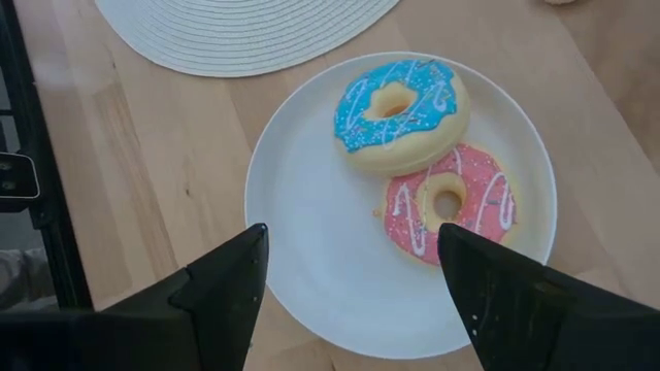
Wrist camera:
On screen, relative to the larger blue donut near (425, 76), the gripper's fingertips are lower.
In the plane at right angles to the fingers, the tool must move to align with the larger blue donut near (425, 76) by 4.5 cm to the right and 4.7 cm up.
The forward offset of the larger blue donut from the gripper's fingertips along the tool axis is 10.8 cm.
